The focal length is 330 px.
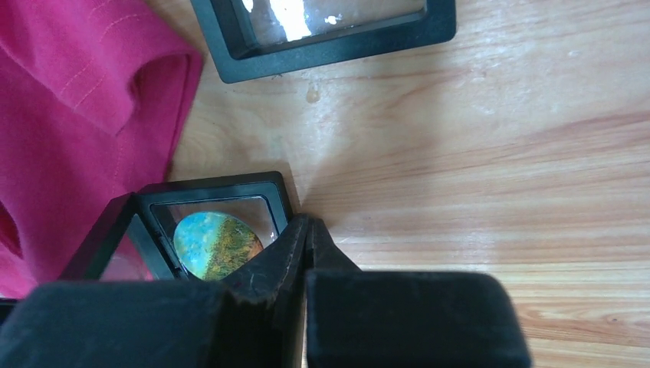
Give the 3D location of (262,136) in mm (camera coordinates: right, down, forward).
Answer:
(-24, -18, 132)

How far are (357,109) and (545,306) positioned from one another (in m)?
0.120

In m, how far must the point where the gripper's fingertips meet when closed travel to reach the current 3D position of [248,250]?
0.030

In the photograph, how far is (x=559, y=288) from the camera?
0.136 m

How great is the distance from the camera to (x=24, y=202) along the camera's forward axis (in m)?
0.137

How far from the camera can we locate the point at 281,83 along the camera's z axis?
0.118 metres

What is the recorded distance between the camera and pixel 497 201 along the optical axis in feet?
0.399

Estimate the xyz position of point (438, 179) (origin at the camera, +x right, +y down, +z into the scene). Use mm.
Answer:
(44, -1, 123)

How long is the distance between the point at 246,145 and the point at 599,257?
14.4 centimetres

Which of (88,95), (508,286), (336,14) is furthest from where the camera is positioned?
(508,286)

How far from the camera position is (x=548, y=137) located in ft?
0.345

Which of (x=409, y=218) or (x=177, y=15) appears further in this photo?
(x=409, y=218)

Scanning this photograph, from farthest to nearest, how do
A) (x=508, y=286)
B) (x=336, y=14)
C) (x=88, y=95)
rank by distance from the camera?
1. (x=508, y=286)
2. (x=88, y=95)
3. (x=336, y=14)

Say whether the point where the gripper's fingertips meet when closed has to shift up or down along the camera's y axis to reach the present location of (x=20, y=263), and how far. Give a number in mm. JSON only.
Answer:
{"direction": "down", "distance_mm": 24}

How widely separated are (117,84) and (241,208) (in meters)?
0.065

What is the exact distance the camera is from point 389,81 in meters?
0.108

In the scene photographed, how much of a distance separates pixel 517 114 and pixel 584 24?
28 millimetres

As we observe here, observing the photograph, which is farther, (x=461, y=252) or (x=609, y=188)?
(x=461, y=252)

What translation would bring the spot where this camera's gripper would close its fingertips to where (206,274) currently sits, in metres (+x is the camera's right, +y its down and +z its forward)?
(-0.049, 0.026, 0.006)

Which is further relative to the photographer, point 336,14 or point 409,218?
point 409,218

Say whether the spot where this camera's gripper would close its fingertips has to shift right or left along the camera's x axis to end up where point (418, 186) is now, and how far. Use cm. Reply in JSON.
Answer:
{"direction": "right", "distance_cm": 4.3}

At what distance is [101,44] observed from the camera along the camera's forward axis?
104 millimetres

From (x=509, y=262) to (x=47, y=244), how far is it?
19.9 centimetres

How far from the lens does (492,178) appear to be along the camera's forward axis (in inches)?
4.61

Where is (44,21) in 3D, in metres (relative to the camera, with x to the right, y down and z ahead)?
(-0.096, -0.056, 0.113)

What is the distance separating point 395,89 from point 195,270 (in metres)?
0.121

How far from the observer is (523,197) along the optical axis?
11.8cm
